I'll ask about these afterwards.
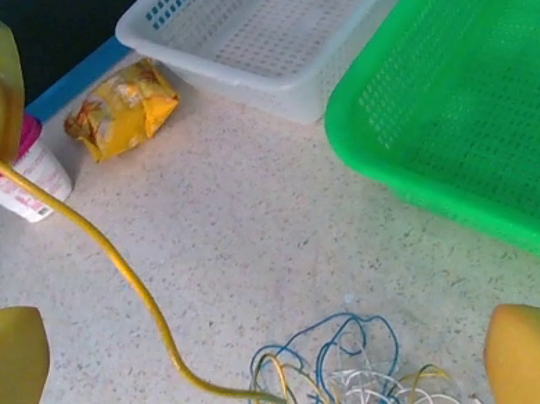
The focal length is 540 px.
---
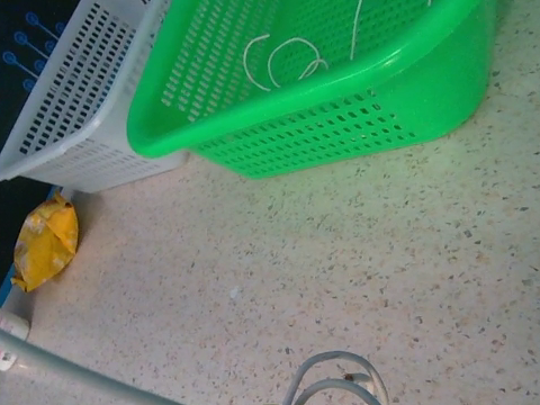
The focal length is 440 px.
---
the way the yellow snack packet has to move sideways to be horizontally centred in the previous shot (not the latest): right.
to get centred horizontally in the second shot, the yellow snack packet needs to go right.
